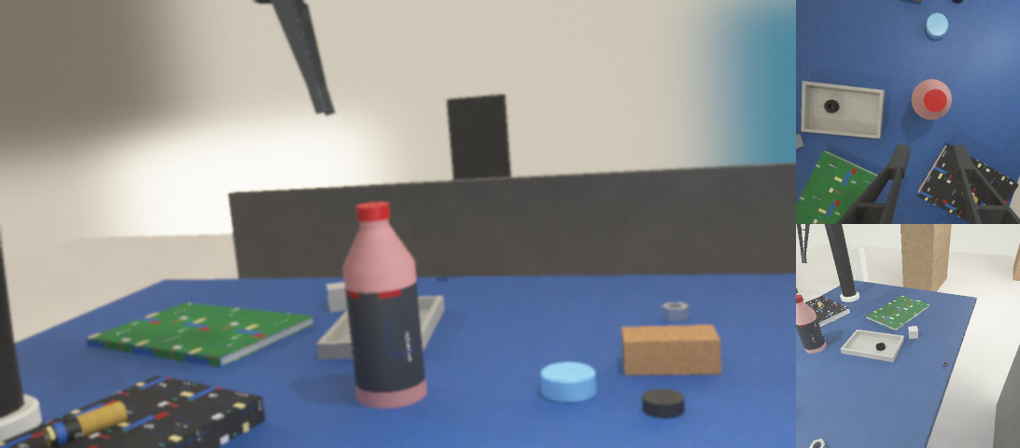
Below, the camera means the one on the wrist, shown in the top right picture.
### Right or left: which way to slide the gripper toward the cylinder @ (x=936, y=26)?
Right.

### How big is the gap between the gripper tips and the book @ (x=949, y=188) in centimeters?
31.6 centimeters.

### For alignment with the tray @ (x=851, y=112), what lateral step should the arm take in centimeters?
19.0 centimeters to the left.

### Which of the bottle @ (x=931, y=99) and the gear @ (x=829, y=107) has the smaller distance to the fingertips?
The bottle.

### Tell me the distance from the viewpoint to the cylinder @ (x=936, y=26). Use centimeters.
34.4 centimeters.

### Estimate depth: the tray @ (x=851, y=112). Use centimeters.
37.4 centimeters.

